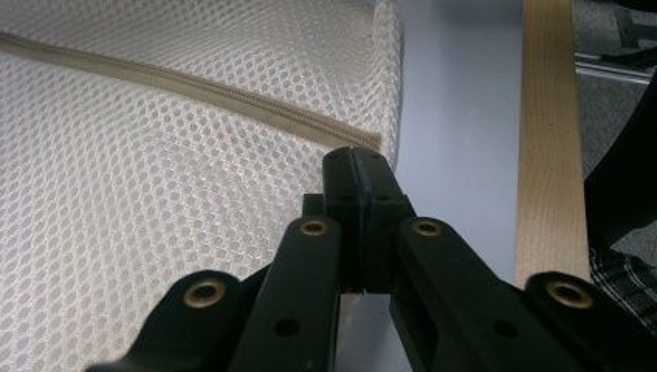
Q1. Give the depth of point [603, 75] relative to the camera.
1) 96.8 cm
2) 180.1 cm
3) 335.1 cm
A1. 1

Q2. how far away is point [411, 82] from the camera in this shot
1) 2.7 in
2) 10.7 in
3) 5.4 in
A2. 3

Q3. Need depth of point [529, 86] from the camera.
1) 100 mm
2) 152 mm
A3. 2

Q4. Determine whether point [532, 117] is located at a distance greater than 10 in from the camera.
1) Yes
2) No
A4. 2

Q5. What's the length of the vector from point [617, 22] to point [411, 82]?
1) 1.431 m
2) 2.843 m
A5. 1

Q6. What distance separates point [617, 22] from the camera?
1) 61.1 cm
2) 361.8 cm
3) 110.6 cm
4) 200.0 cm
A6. 3

